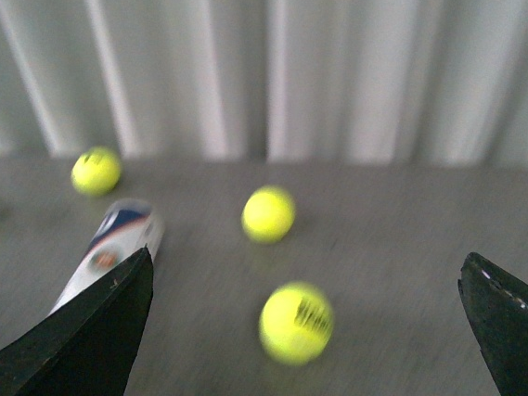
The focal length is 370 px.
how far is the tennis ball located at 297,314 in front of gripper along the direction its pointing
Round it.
Roughly 15 centimeters ahead of the tips.

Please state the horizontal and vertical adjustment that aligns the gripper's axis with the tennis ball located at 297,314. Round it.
Move 2 centimeters right and 20 centimeters down.

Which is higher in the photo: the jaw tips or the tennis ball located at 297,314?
In the photo, the jaw tips appear higher than the tennis ball located at 297,314.

